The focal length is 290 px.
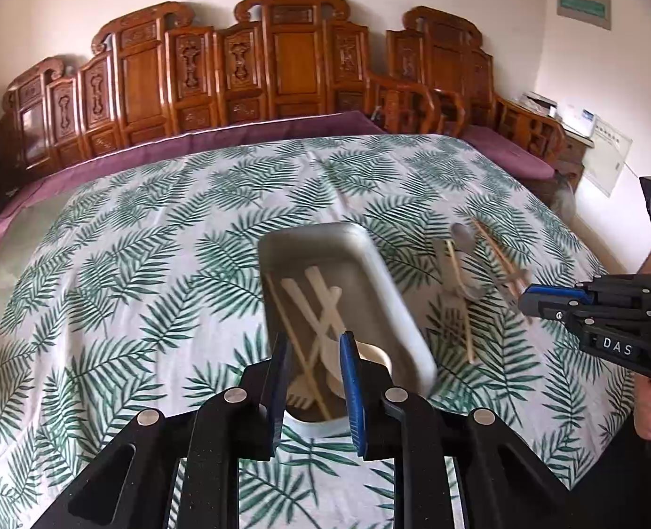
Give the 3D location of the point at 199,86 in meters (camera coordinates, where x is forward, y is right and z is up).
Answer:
(1.004, -0.544, 0.781)

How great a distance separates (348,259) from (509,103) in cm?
157.6

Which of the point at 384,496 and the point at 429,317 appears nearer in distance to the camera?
the point at 384,496

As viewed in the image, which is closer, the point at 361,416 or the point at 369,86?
the point at 361,416

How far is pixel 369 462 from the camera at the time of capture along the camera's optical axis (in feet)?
0.64

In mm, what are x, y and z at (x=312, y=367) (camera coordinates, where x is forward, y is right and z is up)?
(251, -12, -94)

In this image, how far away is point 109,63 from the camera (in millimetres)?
794

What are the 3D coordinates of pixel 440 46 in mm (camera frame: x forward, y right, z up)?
(1113, 614, 1143)

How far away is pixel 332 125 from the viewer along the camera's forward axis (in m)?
1.08

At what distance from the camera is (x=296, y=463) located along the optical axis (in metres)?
0.19

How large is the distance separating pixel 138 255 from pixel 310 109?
1101 millimetres

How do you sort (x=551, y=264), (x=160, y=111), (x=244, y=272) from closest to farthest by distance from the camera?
(x=244, y=272) < (x=551, y=264) < (x=160, y=111)

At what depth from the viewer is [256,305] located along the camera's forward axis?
307 mm

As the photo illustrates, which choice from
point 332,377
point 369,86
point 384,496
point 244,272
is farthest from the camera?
point 369,86

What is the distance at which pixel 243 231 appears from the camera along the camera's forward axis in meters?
0.40

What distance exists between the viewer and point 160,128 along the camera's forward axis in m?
1.05

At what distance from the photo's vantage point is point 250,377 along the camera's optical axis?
3.70 inches

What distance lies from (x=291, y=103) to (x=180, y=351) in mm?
1209

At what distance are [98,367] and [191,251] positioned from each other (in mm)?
199

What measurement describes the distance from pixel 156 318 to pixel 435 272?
34.3cm

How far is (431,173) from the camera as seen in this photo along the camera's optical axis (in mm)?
562

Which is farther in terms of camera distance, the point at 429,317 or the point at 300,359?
the point at 429,317

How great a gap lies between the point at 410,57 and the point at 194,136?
3.616ft
